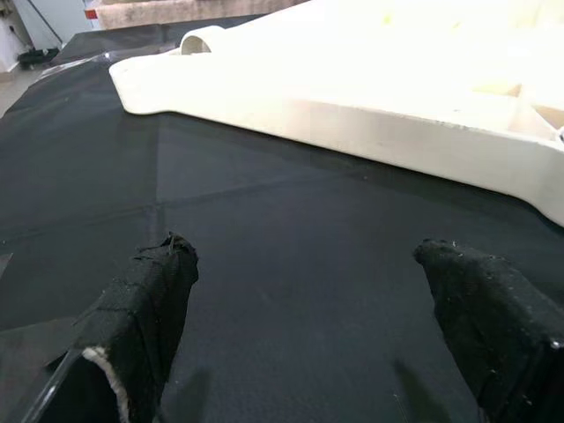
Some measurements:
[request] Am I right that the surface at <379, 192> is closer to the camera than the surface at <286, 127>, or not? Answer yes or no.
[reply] yes
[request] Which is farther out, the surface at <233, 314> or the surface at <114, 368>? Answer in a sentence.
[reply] Seen from the camera, of the surface at <233, 314> and the surface at <114, 368> the further one is the surface at <233, 314>.
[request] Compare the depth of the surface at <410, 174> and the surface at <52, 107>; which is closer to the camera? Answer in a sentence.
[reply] The nearer to the camera, of the surface at <410, 174> and the surface at <52, 107>, is the surface at <410, 174>.
